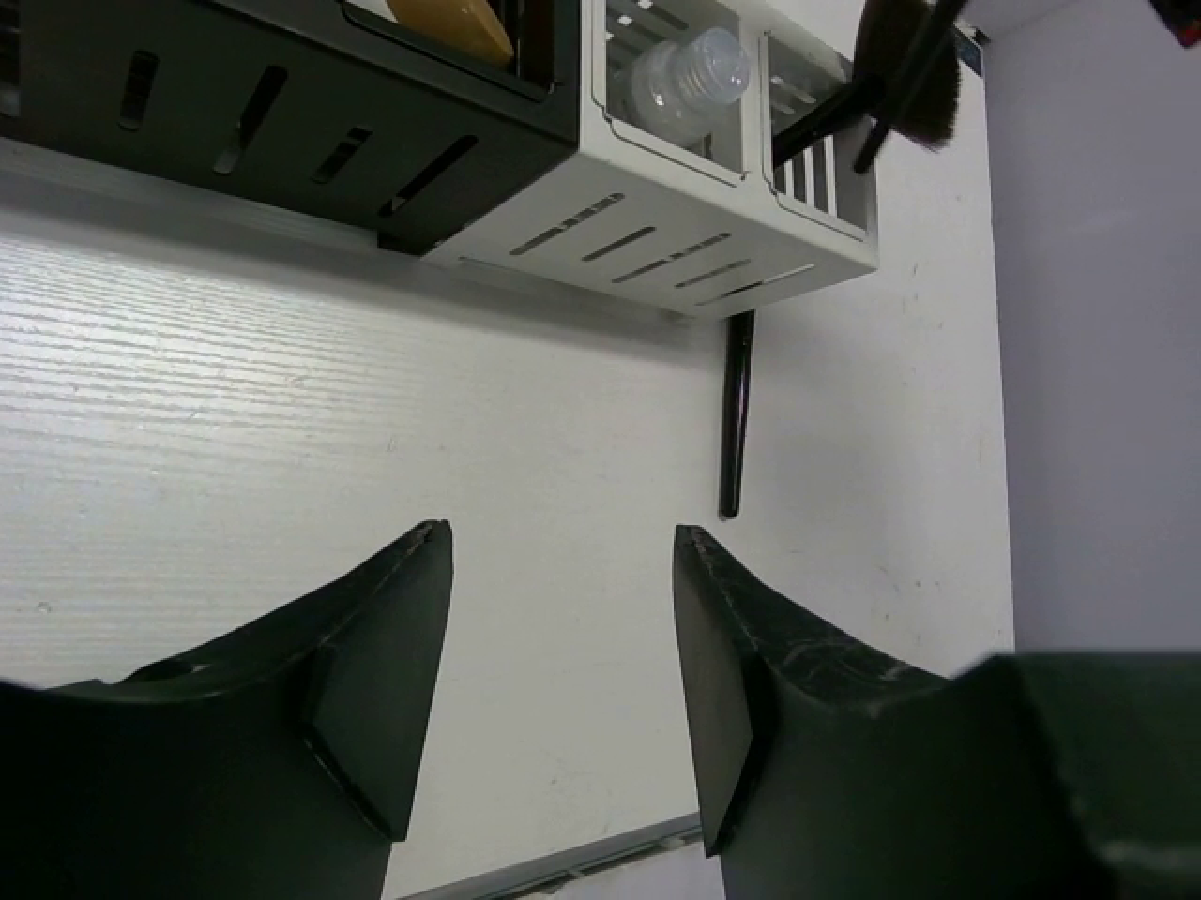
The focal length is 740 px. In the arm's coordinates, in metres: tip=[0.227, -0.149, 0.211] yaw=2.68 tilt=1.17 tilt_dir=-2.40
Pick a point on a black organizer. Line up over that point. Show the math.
Black organizer: pixel (310, 107)
Going straight down, the gripper lands at: (263, 552)
Error right in the image ≈ -0.025 m, ignoring height (the point only appears right of the landing spot because of the viewpoint)
Error up in the image ≈ 0.135 m
Image right, in the arm's axes = (cos(yaw), sin(yaw)) = (cos(2.68), sin(2.68)) = (-0.895, 0.445)
Image up, in the arm's axes = (-sin(yaw), cos(yaw)) = (-0.445, -0.895)
Move = error right × image right + error up × image up = -0.025 × (-0.895, 0.445) + 0.135 × (-0.445, -0.895) = (-0.038, -0.132) m
Goal = tip + move = (0.227, -0.149) + (-0.038, -0.132) = (0.189, -0.281) m
Length of the move = √((-0.038)² + (-0.132)²) = 0.137 m
Lined up before moving (within 0.02 m)? 0.137 ≥ 0.02, so no
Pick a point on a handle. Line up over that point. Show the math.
Handle: pixel (740, 332)
Going straight down, the gripper lands at: (263, 552)
Error right in the image ≈ 0.283 m
Error up in the image ≈ 0.147 m
Image right, in the arm's axes = (cos(yaw), sin(yaw)) = (cos(2.68), sin(2.68)) = (-0.895, 0.445)
Image up, in the arm's axes = (-sin(yaw), cos(yaw)) = (-0.445, -0.895)
Move = error right × image right + error up × image up = 0.283 × (-0.895, 0.445) + 0.147 × (-0.445, -0.895) = (-0.319, -0.006) m
Goal = tip + move = (0.227, -0.149) + (-0.319, -0.006) = (-0.092, -0.155) m
Length of the move = √((-0.319)² + (-0.006)²) = 0.319 m
Lined up before moving (within 0.02 m)? 0.319 ≥ 0.02, so no
